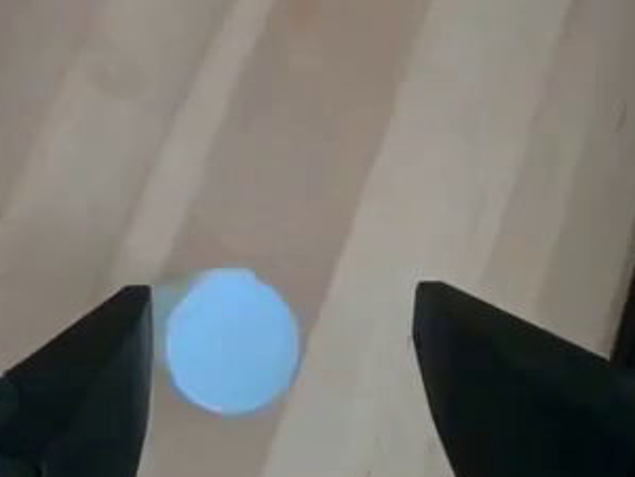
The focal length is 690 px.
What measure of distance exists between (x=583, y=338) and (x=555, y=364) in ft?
0.55

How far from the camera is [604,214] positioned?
9.72 inches

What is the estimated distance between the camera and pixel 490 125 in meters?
0.23

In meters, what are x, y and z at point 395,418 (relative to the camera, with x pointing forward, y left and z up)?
(0.213, -0.022, -0.054)

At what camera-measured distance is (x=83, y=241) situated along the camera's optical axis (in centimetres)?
18.0

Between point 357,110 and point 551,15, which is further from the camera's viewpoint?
point 551,15

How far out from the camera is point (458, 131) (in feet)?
0.74

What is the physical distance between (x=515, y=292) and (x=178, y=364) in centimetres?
13.6

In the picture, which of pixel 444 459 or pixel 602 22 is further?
pixel 602 22

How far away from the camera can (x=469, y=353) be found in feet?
0.31

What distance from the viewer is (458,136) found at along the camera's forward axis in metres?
0.23

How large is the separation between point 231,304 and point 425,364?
0.134 ft

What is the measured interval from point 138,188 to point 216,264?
0.03 meters

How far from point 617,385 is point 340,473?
138mm

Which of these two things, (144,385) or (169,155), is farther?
(169,155)

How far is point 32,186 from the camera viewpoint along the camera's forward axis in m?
0.17

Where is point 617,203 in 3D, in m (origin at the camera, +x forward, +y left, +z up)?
(0.249, -0.100, 0.012)

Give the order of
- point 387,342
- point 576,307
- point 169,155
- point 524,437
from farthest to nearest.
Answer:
1. point 576,307
2. point 387,342
3. point 169,155
4. point 524,437

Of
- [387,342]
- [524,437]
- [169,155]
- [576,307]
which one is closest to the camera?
[524,437]

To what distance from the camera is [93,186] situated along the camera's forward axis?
181 millimetres

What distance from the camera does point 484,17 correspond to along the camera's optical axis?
233 millimetres

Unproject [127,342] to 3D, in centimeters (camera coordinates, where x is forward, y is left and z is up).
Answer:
(8.6, 2.4, -1.3)

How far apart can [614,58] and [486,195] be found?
2.88 inches
